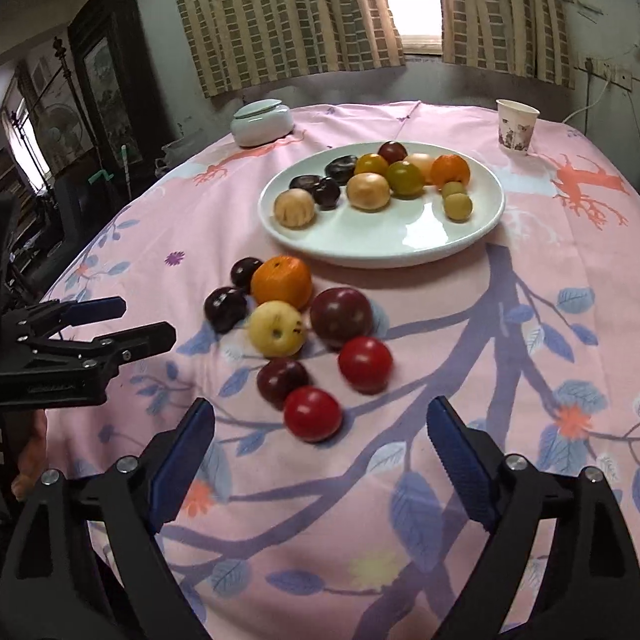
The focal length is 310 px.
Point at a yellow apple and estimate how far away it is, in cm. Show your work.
Position in the image: (276, 327)
Endpoints: (249, 339), (303, 321)
Size in the image = √((303 - 249)² + (339 - 321)²) = 57 px
Physical size ≈ 3.8 cm
Distance = focal length · physical size / size in the image = 310 · 3.8 / 57 = 20.7 cm
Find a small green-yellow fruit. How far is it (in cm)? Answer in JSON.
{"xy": [458, 207], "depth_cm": 24.7}
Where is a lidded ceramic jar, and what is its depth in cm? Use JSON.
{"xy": [262, 123], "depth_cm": 52.6}
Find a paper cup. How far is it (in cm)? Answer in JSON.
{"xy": [516, 126], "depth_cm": 32.5}
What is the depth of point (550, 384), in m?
0.152
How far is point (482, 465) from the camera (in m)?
0.072
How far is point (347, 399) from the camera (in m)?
0.181
